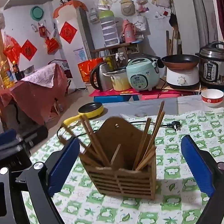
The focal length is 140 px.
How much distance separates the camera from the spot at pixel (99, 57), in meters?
2.265 m
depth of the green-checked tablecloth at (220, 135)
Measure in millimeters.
356 mm
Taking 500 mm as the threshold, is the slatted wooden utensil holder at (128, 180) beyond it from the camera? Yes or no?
no
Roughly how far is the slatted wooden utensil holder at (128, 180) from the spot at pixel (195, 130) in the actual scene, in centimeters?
32.8 cm
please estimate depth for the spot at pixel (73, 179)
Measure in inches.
14.9 in
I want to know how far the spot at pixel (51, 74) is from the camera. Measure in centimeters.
172.6 cm
